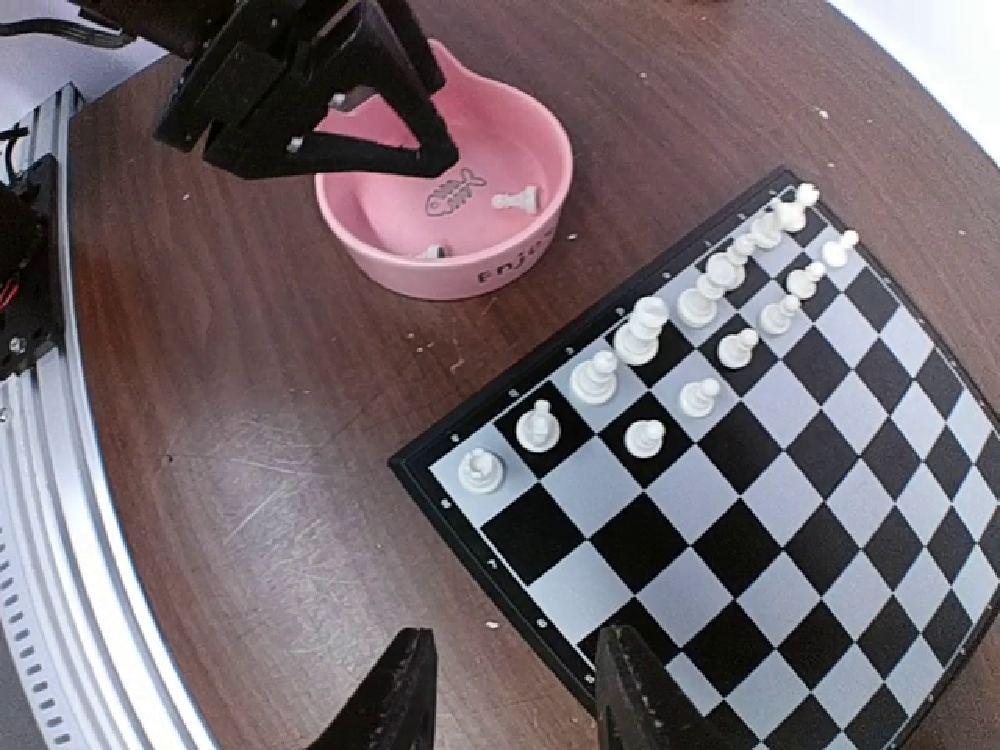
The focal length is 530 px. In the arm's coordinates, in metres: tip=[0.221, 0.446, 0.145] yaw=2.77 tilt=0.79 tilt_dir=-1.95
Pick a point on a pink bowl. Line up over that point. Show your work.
Pink bowl: at (386, 217)
Going straight down, the gripper lands at: (516, 610)
Offset right in the image ≈ -0.065 m
Offset up in the image ≈ 0.191 m
Image right, in the arm's axes = (cos(yaw), sin(yaw)) = (cos(2.77), sin(2.77)) = (-0.932, 0.363)
Image up, in the arm's axes = (-sin(yaw), cos(yaw)) = (-0.363, -0.932)
Move = offset right × image right + offset up × image up = -0.065 × (-0.932, 0.363) + 0.191 × (-0.363, -0.932) = (-0.009, -0.202) m
Target = tip + move = (0.221, 0.446) + (-0.009, -0.202) = (0.212, 0.244) m
Length of the move = √((-0.009)² + (-0.202)²) = 0.202 m
Lined up already (within 0.02 m)? 0.202 ≥ 0.02, so no
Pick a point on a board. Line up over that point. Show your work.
Board: at (800, 555)
Going straight down, the gripper lands at: (516, 610)
Offset right in the image ≈ 0.128 m
Offset up in the image ≈ 0.012 m
Image right, in the arm's axes = (cos(yaw), sin(yaw)) = (cos(2.77), sin(2.77)) = (-0.932, 0.363)
Image up, in the arm's axes = (-sin(yaw), cos(yaw)) = (-0.363, -0.932)
Move = offset right × image right + offset up × image up = 0.128 × (-0.932, 0.363) + 0.012 × (-0.363, -0.932) = (-0.124, 0.035) m
Target = tip + move = (0.221, 0.446) + (-0.124, 0.035) = (0.097, 0.481) m
Length of the move = √((-0.124)² + 0.035²) = 0.129 m
Lined up already (within 0.02 m)? 0.129 ≥ 0.02, so no
